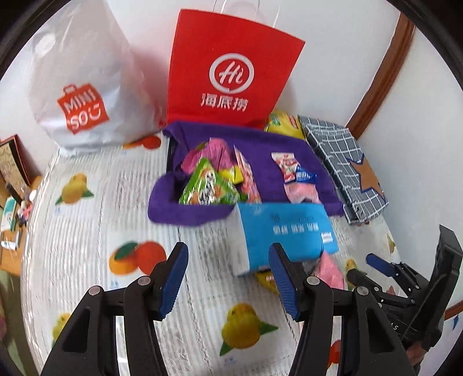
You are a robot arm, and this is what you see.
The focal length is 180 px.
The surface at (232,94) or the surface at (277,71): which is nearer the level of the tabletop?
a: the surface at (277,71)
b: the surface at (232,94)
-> b
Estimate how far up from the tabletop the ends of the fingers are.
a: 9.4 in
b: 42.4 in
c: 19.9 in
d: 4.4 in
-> d
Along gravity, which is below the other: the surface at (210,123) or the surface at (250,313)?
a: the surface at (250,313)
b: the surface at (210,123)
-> a
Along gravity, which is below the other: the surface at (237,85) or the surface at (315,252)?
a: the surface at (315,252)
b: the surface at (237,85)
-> a
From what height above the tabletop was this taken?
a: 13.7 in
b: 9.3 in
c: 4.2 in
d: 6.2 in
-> b
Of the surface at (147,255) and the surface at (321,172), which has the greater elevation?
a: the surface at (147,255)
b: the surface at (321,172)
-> b
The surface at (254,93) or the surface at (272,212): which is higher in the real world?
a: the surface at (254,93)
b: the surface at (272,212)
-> a
